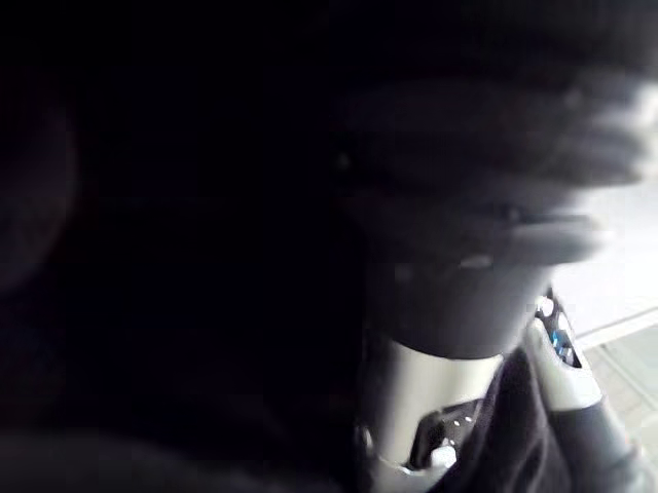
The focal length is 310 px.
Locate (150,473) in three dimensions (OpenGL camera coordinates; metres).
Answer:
(-0.042, -0.049, -0.070)

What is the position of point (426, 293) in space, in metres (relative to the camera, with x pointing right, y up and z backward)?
(0.015, -0.007, -0.054)

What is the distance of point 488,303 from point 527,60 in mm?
36

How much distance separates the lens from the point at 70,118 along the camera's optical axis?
0.247 feet

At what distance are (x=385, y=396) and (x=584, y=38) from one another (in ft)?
0.21

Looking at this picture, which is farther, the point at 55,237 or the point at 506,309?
the point at 55,237

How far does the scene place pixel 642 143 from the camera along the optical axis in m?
0.04

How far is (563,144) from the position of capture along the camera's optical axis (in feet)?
0.14

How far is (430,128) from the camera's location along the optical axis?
47 millimetres

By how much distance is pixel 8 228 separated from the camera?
0.07 metres

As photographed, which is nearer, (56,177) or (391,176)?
(391,176)

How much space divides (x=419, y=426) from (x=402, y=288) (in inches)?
1.14

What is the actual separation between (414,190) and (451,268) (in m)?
0.01

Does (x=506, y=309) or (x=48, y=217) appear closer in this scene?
(x=506, y=309)

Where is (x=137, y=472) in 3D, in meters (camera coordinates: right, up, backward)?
(-0.045, -0.049, -0.069)

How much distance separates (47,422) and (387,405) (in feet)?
0.26

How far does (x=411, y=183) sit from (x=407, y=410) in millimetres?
43

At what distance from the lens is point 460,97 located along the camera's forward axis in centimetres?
4.6

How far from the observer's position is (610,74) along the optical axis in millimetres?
41

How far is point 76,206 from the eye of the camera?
0.272 feet

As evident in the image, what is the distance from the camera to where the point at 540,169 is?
45 millimetres
